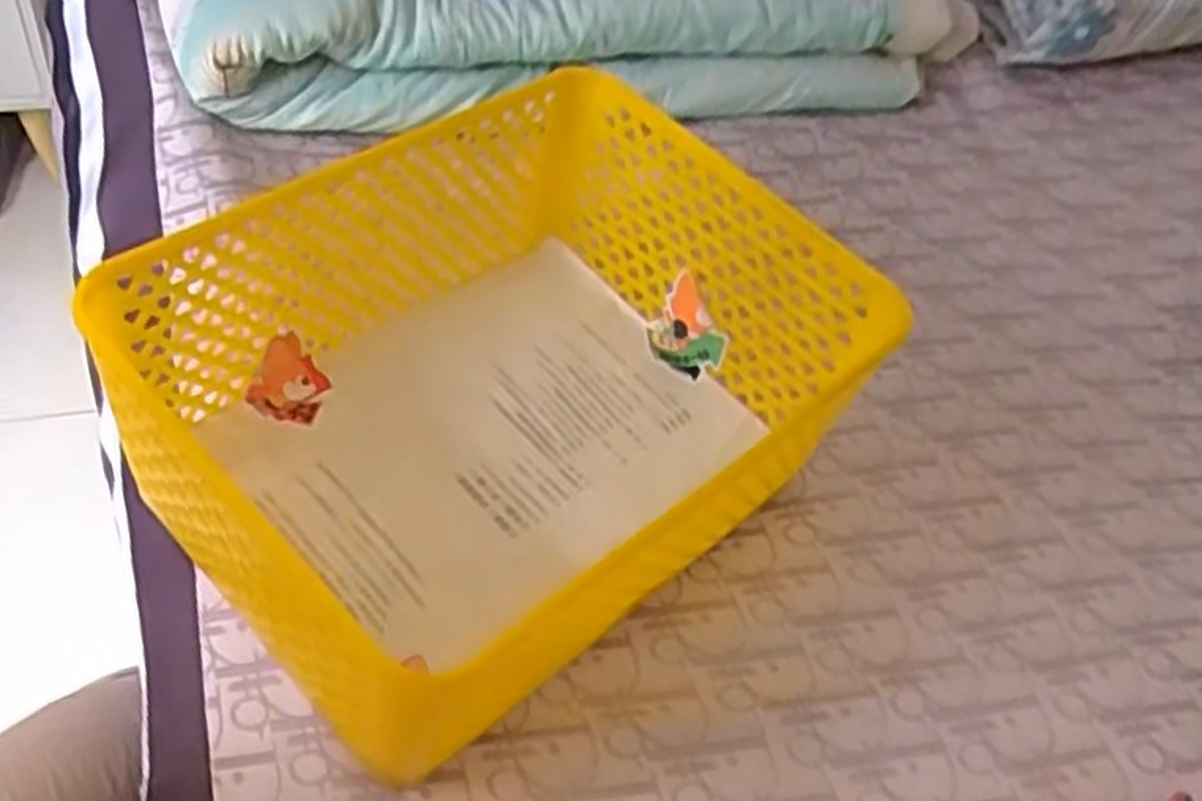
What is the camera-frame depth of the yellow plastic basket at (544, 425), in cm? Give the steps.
Edges: (201, 573), (718, 151)
True span across the line of sight ≈ 28.5 cm
Span in the image = √((718 − 201)² + (573 − 151)²) = 667 px
Focal length ≈ 1060 px
Distance from the camera = focal length × true span ÷ span in the image = 1060 × 28.5 ÷ 667 = 45.3 cm
